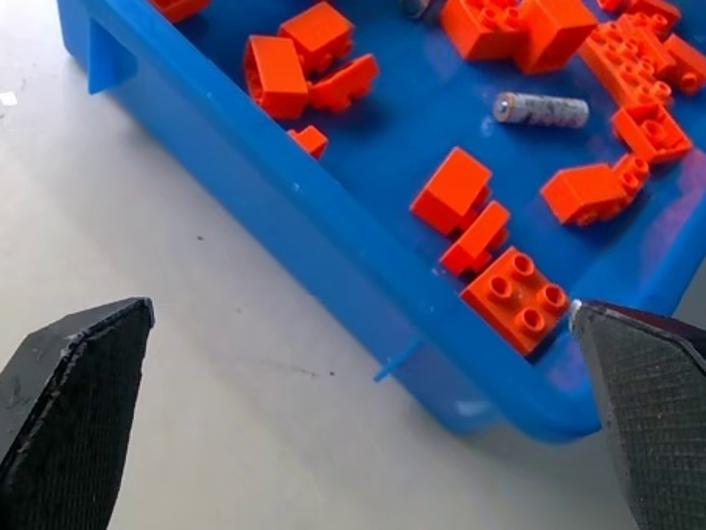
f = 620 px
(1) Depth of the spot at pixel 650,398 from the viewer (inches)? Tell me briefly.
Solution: Around 3.2 inches.
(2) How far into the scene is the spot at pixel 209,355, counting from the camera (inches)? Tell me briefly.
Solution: That's 7.2 inches.
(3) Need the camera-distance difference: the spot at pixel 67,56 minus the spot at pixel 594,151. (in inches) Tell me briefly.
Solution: My estimate is -3.0 inches.
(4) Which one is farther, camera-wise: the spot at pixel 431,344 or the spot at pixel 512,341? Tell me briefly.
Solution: I'd go with the spot at pixel 512,341.
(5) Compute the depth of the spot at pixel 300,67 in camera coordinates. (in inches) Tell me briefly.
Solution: Roughly 9.3 inches from the viewpoint.
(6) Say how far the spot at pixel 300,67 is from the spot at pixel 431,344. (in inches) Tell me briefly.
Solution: Around 5.1 inches, point to point.
